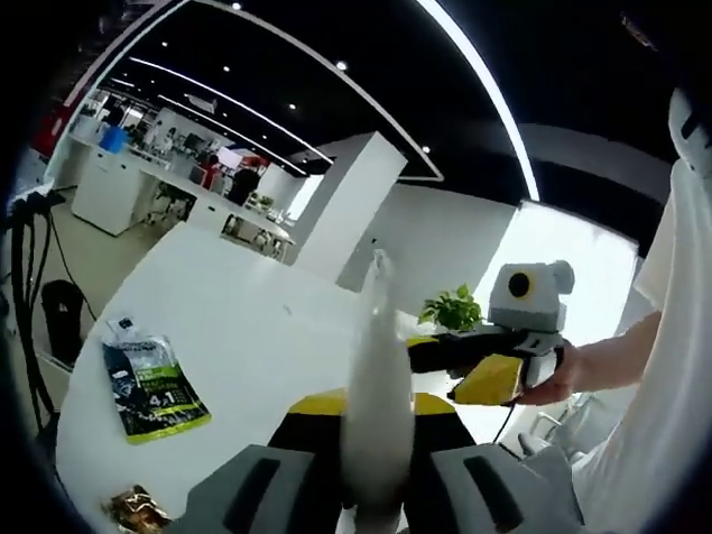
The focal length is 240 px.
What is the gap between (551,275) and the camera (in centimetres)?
14.4

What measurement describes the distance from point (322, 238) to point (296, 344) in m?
2.598

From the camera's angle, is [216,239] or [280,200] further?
[280,200]

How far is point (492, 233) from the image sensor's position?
2.750 metres

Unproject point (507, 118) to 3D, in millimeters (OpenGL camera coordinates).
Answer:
(1240, 1280, -1395)

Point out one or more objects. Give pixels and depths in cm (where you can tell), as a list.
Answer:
- potted plant (452, 310): 115.9 cm
- small gold wrapper (132, 508)
- slim white bottle (373, 368)

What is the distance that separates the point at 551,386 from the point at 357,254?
4.087 m

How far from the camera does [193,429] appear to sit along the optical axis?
0.164 meters

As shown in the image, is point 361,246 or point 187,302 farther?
point 361,246

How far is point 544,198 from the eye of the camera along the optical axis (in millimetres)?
2335

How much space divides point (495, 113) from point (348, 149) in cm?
209.3

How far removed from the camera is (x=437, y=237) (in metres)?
3.296

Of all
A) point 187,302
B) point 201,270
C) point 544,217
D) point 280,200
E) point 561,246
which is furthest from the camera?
point 280,200

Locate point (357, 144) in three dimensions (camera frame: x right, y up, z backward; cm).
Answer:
(-0.1, 174.9, -305.7)

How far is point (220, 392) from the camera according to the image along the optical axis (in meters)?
0.246

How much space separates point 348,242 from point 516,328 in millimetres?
3107

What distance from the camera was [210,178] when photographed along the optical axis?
331.3 centimetres

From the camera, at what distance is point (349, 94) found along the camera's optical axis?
2.659 metres
